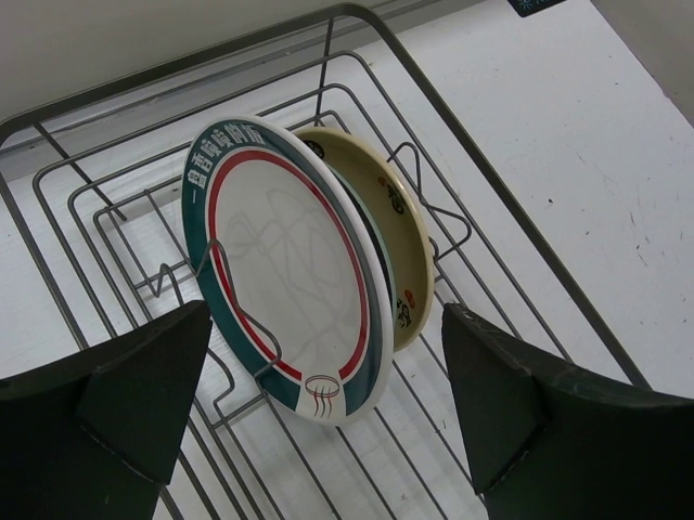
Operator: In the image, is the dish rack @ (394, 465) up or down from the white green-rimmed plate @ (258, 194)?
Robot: down
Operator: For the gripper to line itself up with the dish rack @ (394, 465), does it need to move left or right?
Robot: right
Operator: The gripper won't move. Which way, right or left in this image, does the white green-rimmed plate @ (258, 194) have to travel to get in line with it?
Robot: right
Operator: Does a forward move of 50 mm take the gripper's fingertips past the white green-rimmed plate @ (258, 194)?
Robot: no
